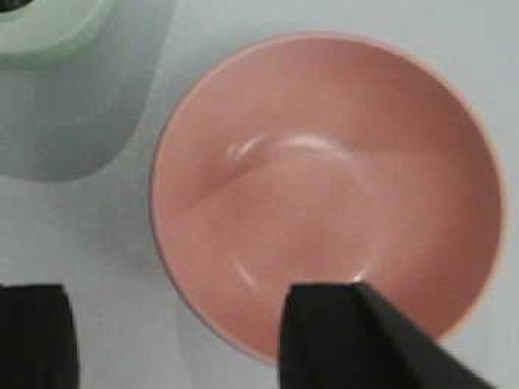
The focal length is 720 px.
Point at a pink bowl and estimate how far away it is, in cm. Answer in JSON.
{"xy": [320, 159], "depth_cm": 31.4}
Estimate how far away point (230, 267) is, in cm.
30.9
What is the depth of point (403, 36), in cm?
34.7
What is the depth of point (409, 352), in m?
0.084
